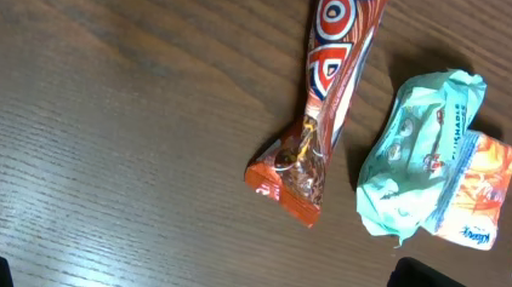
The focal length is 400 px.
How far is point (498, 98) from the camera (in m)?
0.28
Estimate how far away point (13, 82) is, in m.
0.22
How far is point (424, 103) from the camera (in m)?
0.25
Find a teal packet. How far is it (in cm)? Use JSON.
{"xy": [408, 167], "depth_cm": 24.5}
